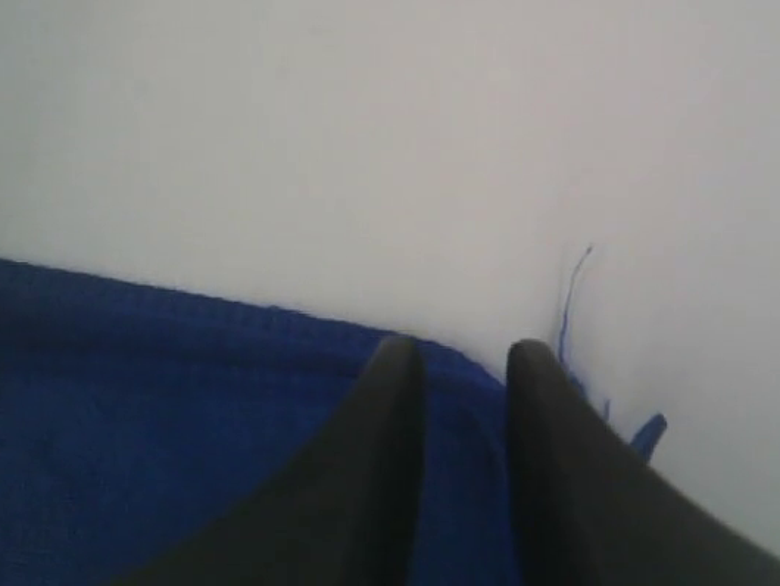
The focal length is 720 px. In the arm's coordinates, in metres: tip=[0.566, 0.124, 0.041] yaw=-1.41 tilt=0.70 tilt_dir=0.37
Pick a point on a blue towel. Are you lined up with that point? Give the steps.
Blue towel: at (147, 405)
Spot straight below the gripper: (481, 405)
Error right in the image ≈ -0.073 m
Error up in the image ≈ 0.001 m
Image right, in the arm's axes = (cos(yaw), sin(yaw)) = (cos(-1.41), sin(-1.41)) = (0.160, -0.987)
Image up, in the arm's axes = (-sin(yaw), cos(yaw)) = (0.987, 0.160)
Move = error right × image right + error up × image up = -0.073 × (0.160, -0.987) + 0.001 × (0.987, 0.160) = (-0.011, 0.072) m
New position = tip + move = (0.566, 0.124) + (-0.011, 0.072) = (0.555, 0.196) m
Length of the move = √((-0.011)² + 0.072²) = 0.073 m
Lined up (within 0.02 m)? 0.073 ≥ 0.02, so no
